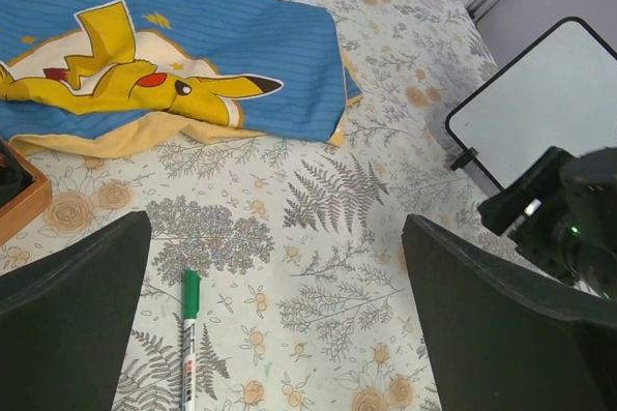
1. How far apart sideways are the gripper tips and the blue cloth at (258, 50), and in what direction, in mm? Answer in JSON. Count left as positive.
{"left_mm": 30}
